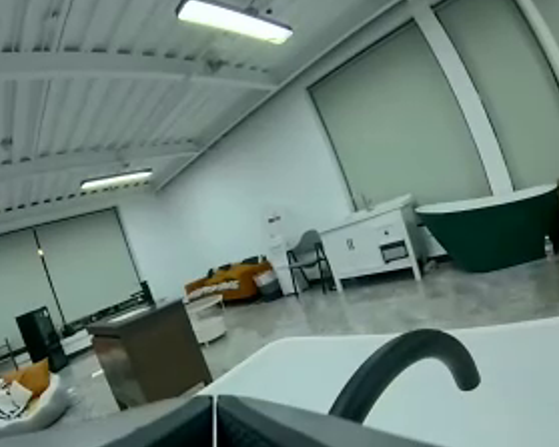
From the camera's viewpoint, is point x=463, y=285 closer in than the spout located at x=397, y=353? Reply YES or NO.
NO
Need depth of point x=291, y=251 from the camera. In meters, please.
4.235 m
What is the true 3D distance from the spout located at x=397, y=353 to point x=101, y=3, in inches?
100.5 in
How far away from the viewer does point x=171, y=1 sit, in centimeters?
196.9 cm
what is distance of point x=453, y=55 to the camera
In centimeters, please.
281.8 cm
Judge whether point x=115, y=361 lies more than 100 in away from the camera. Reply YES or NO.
NO
